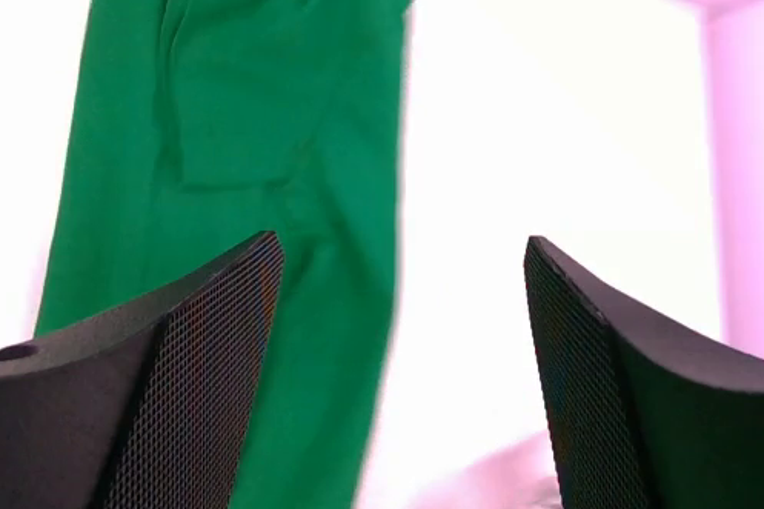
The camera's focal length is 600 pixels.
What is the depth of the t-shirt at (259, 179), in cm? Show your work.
Real size ~ 22.4 cm
Edges: (68, 148), (395, 202)
Size in pixels = sqrt((395 - 68)**2 + (202 - 148)**2) = 331 px
Depth = focal length * real size / size in pixels = 600 * 22.4 / 331 = 40.6 cm
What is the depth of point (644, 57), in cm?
69.3
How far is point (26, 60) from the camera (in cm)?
34.0
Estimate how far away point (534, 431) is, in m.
0.54
